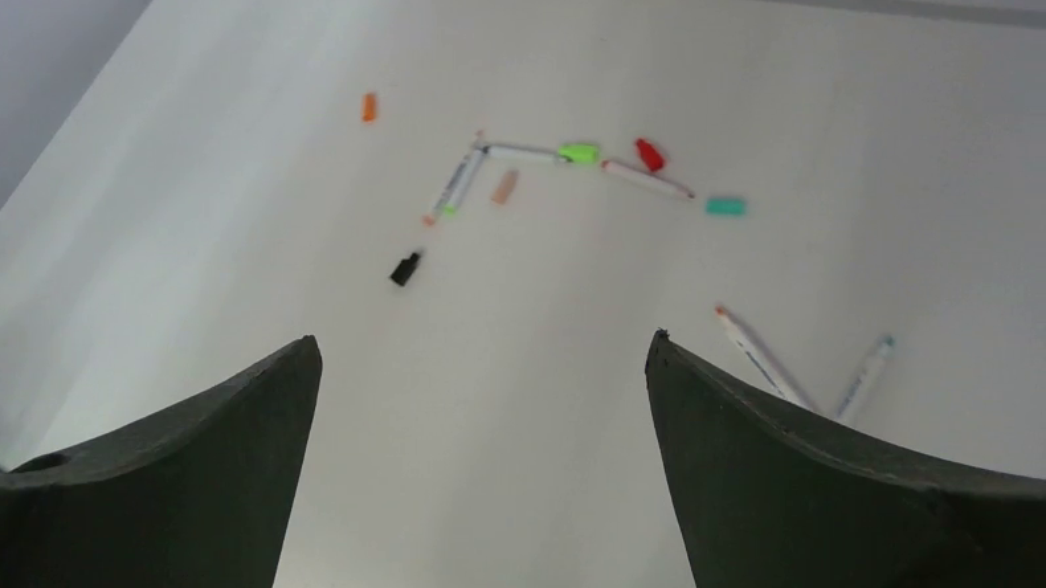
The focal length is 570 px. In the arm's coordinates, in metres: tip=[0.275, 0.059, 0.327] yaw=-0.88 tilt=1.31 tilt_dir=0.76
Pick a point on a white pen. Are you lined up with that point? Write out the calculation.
White pen: at (879, 352)
Spot straight below the gripper: (589, 467)
Gap right in the image ≈ 0.216 m
Gap up in the image ≈ 0.073 m
Image right, in the arm's axes = (cos(yaw), sin(yaw)) = (cos(-0.88), sin(-0.88)) = (0.637, -0.771)
Image up, in the arm's axes = (-sin(yaw), cos(yaw)) = (0.771, 0.637)
Move = gap right × image right + gap up × image up = 0.216 × (0.637, -0.771) + 0.073 × (0.771, 0.637) = (0.194, -0.120) m
Target = tip + move = (0.275, 0.059) + (0.194, -0.120) = (0.469, -0.061) m
Distance to move = √(0.194² + (-0.120)²) = 0.228 m
Lined up (within 0.02 m)? 0.228 ≥ 0.02, so no
